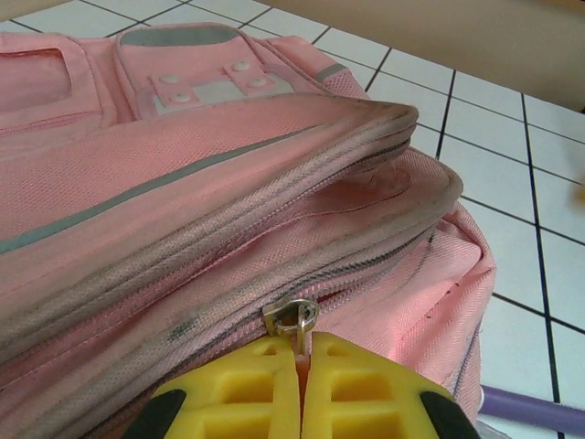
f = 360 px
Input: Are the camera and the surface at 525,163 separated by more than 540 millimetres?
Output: no
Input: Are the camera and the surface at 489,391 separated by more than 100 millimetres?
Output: yes
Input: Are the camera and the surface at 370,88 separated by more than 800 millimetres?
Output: no
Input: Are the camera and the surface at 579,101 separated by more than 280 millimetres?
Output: yes
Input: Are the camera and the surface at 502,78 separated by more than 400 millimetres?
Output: yes
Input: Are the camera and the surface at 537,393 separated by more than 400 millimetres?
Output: no
